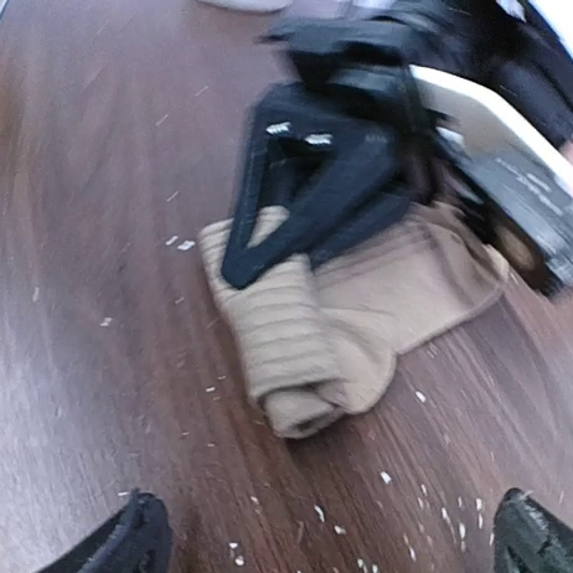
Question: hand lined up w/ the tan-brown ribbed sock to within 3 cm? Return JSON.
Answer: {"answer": true}

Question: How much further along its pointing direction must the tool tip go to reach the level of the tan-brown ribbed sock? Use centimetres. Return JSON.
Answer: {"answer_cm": 6.3}

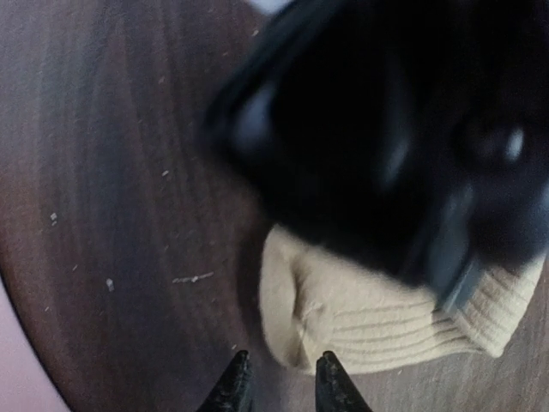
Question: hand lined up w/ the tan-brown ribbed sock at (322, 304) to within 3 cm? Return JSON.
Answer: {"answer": true}

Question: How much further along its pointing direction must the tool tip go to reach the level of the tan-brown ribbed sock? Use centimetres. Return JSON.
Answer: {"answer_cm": 2.5}

